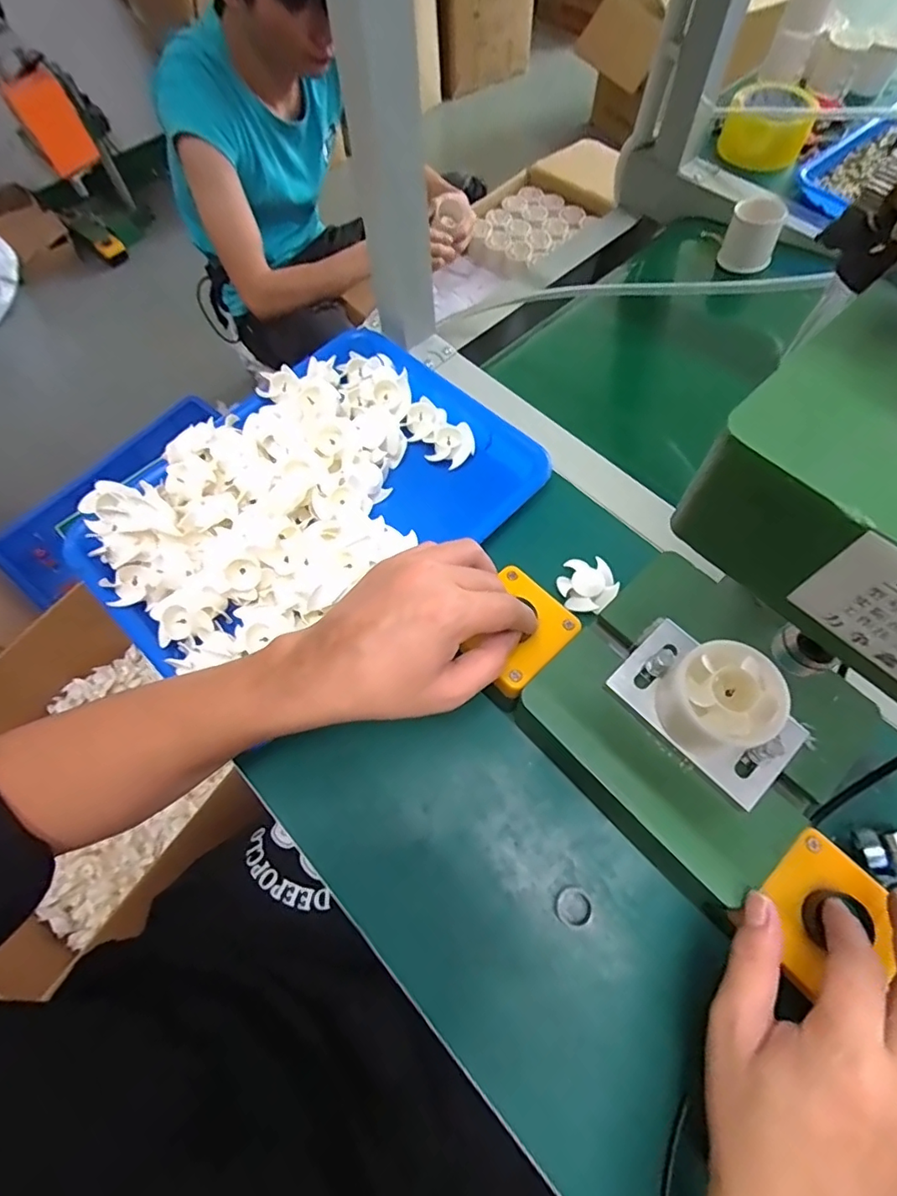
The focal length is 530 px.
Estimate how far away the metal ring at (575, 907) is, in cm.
33.0
